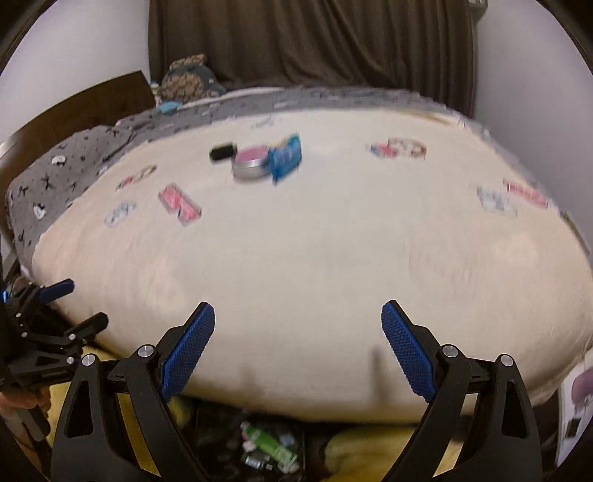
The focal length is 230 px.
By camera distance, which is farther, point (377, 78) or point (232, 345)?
point (377, 78)

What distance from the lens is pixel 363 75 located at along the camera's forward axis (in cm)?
119.5

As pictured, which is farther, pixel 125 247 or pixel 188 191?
pixel 188 191

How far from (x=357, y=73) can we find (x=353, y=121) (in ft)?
3.756

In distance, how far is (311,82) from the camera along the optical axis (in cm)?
125.5

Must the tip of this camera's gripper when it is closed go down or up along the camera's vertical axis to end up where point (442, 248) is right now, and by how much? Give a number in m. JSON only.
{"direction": "up", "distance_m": 0.032}

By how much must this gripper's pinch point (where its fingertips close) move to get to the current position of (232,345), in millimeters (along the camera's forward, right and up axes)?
(31, -50, -42)

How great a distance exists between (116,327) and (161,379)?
19.6cm

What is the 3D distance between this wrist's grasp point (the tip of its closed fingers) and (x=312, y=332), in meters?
0.039

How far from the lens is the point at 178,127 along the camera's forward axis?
29.42 inches

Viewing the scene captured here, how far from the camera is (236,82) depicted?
4.623 feet

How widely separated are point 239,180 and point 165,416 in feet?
1.052

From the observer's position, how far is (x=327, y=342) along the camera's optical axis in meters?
0.149

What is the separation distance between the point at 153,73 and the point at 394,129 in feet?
6.710

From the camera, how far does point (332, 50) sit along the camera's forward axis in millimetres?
1090

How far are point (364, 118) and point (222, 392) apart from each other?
61.2cm

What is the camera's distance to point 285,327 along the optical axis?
0.525ft

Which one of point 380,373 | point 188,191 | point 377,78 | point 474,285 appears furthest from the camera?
point 377,78

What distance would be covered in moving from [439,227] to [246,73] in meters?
1.777

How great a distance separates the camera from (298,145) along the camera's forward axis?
12.74 inches

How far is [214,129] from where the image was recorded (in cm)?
58.9

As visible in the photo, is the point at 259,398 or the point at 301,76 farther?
the point at 301,76

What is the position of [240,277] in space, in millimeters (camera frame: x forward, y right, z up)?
(195, -49, -29)

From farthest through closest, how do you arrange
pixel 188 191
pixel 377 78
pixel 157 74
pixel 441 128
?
pixel 157 74 > pixel 377 78 > pixel 441 128 > pixel 188 191

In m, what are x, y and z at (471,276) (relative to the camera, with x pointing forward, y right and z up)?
(0.158, 0.157, -0.029)

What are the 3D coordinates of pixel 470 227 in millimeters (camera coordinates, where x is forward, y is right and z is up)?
(198, 194, 19)

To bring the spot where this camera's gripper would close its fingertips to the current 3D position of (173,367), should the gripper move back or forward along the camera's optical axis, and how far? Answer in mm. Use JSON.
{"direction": "back", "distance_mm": 67}
